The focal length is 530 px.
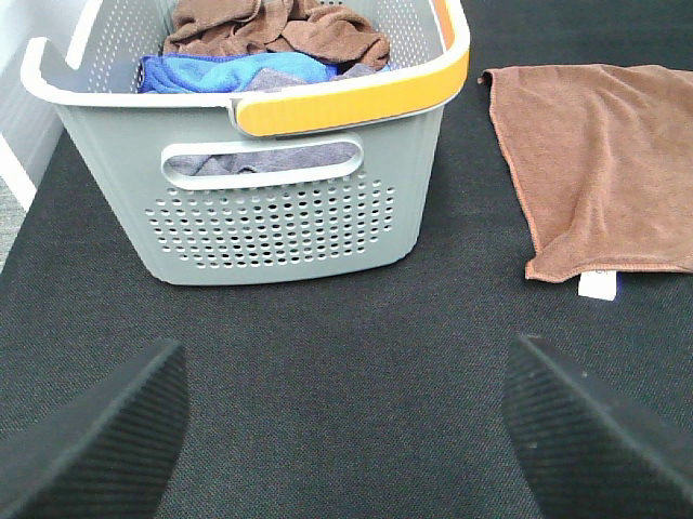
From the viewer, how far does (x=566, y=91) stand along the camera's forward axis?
1.962 ft

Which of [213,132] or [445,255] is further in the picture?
[445,255]

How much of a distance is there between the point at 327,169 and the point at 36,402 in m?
0.257

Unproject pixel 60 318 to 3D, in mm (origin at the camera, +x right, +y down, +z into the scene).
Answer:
(-219, 64, 415)

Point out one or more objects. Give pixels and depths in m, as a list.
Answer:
- blue cloth (217, 74): 0.490 m
- grey basket (271, 227): 0.374 m

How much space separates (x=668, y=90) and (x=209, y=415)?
0.570 metres

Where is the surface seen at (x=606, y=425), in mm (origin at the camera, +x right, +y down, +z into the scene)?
(40, 29, 81)

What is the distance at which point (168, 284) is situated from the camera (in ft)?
1.425

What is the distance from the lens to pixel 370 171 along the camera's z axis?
1.138 feet

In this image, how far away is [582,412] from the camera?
8.8 centimetres

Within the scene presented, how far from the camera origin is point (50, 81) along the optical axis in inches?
12.60

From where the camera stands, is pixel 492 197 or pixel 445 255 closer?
pixel 445 255

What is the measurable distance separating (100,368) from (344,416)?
0.179 meters

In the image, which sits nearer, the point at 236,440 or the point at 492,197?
the point at 236,440

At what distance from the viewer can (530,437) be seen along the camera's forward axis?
0.107 meters

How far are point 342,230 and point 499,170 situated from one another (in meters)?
0.209

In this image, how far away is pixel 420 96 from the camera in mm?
302

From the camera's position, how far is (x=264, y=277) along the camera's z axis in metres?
0.421
